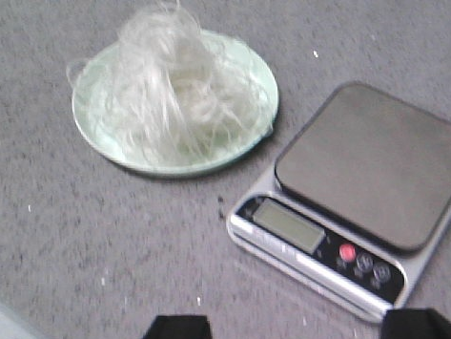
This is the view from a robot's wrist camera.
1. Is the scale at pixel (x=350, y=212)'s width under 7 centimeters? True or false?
False.
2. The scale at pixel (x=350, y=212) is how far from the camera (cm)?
36.0 centimeters.
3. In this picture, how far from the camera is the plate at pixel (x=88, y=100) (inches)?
16.8 inches.
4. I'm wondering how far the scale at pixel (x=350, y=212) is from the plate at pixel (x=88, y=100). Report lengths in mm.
258 millimeters.
